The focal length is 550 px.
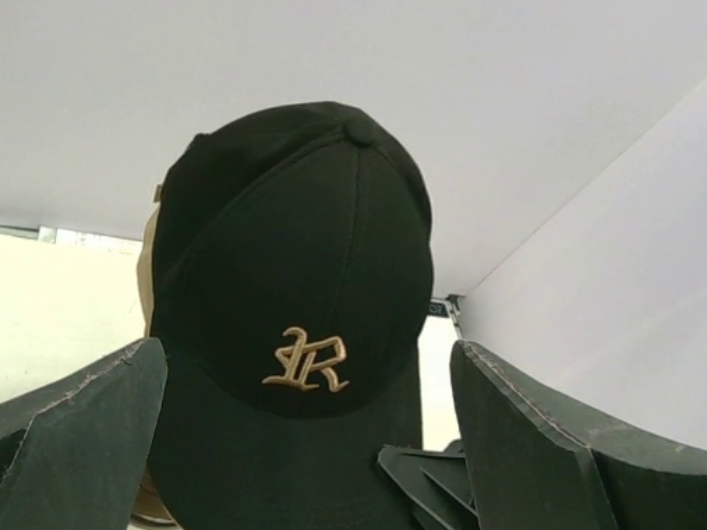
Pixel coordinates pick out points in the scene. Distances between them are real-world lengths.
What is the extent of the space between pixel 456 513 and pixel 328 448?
90 mm

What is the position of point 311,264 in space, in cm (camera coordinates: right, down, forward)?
(-2.1, 0.0, 27.5)

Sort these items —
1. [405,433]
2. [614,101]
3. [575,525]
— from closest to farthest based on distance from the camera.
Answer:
[575,525] → [405,433] → [614,101]

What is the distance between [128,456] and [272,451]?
184 mm

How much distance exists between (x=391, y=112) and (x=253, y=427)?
50.8 cm

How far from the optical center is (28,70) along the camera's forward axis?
1.873 feet

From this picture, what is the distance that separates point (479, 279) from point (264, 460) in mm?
818

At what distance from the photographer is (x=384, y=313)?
29.8cm

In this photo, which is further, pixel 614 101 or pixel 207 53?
pixel 614 101

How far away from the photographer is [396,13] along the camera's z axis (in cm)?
60.2

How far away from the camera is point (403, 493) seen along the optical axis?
12.23 inches

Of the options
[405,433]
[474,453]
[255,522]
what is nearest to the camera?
[474,453]

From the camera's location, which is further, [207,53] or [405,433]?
[207,53]

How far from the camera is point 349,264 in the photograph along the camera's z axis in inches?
10.96

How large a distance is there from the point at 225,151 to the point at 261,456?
0.165 metres

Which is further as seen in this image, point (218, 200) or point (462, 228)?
point (462, 228)

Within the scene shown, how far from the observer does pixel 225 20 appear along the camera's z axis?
57.2cm

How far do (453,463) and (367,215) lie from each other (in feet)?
0.565

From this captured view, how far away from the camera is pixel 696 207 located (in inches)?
28.54

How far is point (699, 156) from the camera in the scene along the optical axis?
732 millimetres

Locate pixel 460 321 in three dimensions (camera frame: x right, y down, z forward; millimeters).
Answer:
(211, 112, 1090)

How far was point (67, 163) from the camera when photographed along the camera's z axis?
26.60 inches

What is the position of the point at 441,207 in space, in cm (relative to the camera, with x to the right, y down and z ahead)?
(13.6, -8.9, 86.9)
